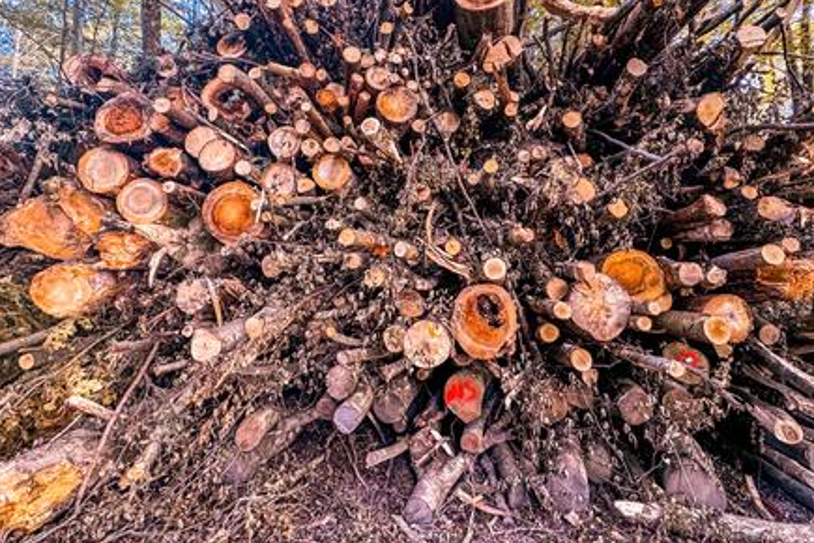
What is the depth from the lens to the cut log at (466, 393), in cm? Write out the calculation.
Opposite edges: (463, 369), (464, 423)
Real size parallel to the image plane: about 23.4 cm
Size in pixels = sqrt((464 - 463)^2 + (423 - 369)^2) = 54 px
Focal length: about 440 px
Depth = focal length * real size / size in pixels = 440 * 23.4 / 54 = 190.7 cm
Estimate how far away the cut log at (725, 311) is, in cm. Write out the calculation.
Opposite edges: (695, 296), (745, 340)
Real size parallel to the image plane: about 28.0 cm
Size in pixels = sqrt((745 - 695)^2 + (340 - 296)^2) = 67 px
Depth = focal length * real size / size in pixels = 440 * 28.0 / 67 = 183.9 cm
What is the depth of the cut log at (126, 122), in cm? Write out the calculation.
Opposite edges: (94, 118), (151, 118)
Real size parallel to the image plane: about 30.1 cm
Size in pixels = 151 - 94 = 57 px
Depth = focal length * real size / size in pixels = 440 * 30.1 / 57 = 232.4 cm
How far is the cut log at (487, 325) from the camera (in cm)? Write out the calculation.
Opposite edges: (485, 282), (485, 361)
Real size parallel to the image plane: about 32.3 cm
Size in pixels = 361 - 282 = 79 px
Depth = focal length * real size / size in pixels = 440 * 32.3 / 79 = 179.9 cm
